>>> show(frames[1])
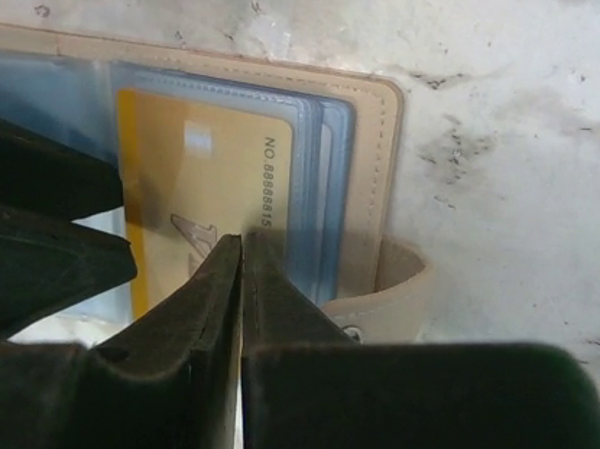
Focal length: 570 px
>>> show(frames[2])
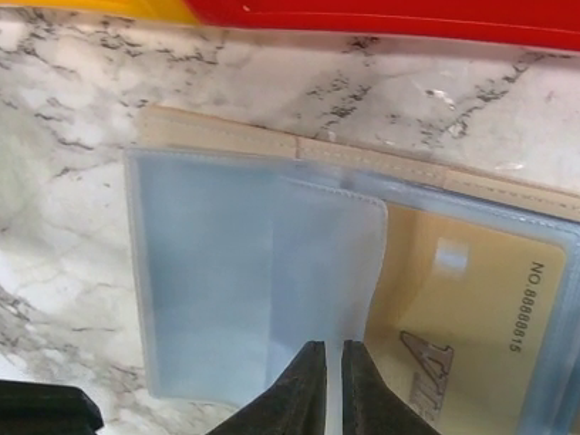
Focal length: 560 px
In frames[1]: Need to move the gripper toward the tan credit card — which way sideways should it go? Left
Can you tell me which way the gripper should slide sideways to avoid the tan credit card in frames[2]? Left
